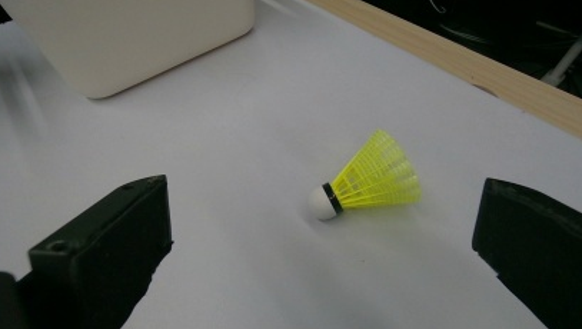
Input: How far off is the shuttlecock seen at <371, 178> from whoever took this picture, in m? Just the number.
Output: 0.228
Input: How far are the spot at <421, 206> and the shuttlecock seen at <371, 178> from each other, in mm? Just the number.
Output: 61
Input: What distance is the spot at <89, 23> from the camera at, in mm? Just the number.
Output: 290
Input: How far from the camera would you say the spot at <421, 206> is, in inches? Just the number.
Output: 10.1
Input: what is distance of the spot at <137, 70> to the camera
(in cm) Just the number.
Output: 35.0
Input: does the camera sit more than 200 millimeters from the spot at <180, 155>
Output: yep
